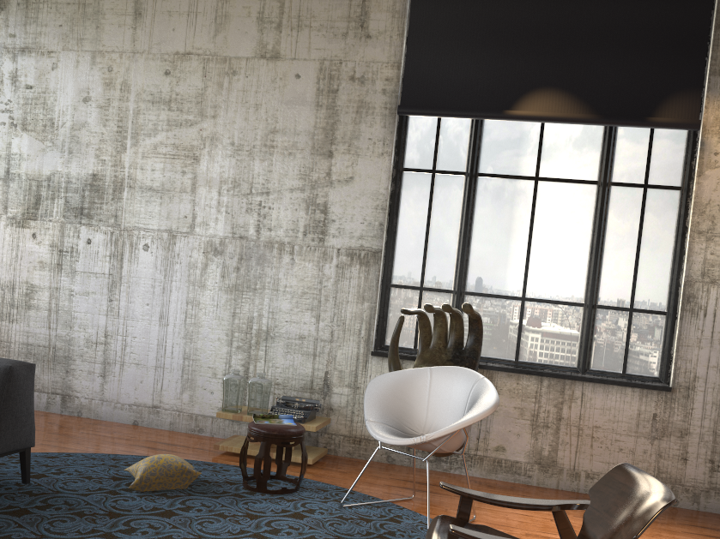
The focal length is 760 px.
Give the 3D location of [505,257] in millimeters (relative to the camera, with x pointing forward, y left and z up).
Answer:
(6588, -1255, 102)

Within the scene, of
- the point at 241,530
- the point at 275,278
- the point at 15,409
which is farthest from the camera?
the point at 275,278

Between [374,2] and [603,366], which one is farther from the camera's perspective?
[374,2]

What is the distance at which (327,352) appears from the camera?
6.80 metres

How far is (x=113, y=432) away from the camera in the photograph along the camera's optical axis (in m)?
6.79

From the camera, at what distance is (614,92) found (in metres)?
6.33

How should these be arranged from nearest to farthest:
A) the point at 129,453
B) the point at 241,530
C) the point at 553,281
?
the point at 241,530
the point at 129,453
the point at 553,281

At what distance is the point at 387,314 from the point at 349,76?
2133mm

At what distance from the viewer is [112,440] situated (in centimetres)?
646

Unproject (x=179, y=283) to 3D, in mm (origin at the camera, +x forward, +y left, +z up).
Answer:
(7142, 1687, -131)

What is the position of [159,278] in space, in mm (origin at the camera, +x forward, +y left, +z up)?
(7189, 1890, -84)

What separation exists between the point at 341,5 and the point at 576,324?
11.4 ft

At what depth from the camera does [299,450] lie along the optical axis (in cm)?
643

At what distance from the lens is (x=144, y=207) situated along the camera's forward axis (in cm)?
725

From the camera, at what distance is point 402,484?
5945 mm

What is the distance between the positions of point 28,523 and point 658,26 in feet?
19.2

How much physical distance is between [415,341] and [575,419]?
1.51 meters

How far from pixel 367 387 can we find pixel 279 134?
2.71m

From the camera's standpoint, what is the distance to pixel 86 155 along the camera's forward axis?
292 inches

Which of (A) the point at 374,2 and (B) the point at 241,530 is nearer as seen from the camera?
(B) the point at 241,530

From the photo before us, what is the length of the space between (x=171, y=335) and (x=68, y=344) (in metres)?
1.09

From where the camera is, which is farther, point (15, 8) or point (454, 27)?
point (15, 8)

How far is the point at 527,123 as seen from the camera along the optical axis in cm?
660
